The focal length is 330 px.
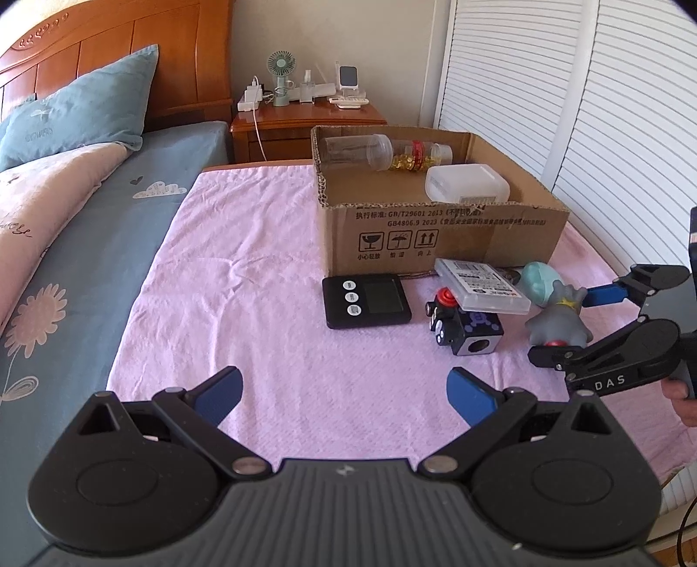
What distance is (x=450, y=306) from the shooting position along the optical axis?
0.789 ft

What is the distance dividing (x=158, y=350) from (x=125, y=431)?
19.3 cm

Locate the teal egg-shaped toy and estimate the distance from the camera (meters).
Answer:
[538,278], 0.278 meters

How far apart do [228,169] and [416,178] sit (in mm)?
281

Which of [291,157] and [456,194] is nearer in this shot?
[456,194]

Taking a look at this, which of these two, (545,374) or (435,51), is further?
(435,51)

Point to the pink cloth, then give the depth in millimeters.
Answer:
(262, 305), 268 millimeters

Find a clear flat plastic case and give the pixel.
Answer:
[484, 283]

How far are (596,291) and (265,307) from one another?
303mm

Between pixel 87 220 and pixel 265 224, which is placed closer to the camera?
pixel 265 224

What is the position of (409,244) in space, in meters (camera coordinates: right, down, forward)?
(0.055, -0.040, 0.269)

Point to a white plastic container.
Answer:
[466,182]

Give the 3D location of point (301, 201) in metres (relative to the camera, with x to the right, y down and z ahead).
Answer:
(-0.053, -0.112, 0.388)

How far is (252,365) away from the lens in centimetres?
22.7

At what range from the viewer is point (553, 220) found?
0.879 ft

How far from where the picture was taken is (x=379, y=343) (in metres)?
0.247

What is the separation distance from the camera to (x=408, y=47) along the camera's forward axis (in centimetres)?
103.0

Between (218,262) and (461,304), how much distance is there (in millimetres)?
227

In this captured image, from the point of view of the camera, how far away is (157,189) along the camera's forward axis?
59.3cm

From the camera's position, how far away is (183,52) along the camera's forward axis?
0.765m

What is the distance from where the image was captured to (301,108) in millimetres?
956
